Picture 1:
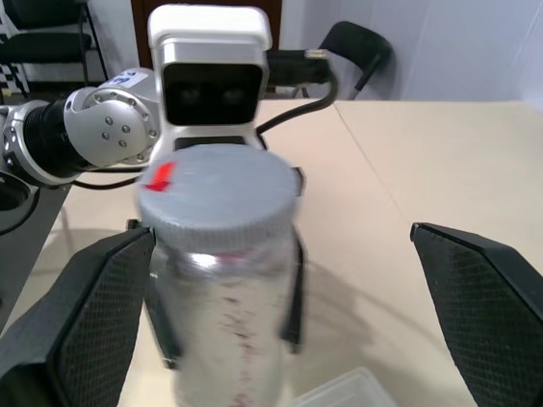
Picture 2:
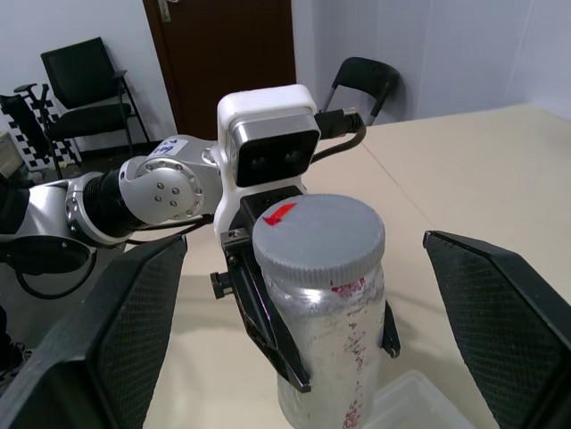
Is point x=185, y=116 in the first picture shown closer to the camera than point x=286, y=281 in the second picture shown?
no
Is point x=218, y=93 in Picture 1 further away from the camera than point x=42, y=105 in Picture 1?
no
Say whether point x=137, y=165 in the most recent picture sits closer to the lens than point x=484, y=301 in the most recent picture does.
no
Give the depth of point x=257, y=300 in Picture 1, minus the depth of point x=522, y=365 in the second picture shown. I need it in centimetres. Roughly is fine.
5 cm
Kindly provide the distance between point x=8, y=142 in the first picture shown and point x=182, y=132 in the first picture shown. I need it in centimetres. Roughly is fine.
18 cm
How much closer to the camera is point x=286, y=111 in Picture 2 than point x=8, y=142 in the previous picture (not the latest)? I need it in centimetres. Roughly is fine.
10 cm
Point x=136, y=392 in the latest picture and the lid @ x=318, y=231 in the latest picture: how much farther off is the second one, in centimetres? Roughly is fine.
6 cm
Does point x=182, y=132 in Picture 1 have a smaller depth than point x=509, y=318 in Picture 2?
no
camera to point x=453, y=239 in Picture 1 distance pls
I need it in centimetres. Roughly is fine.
9 cm
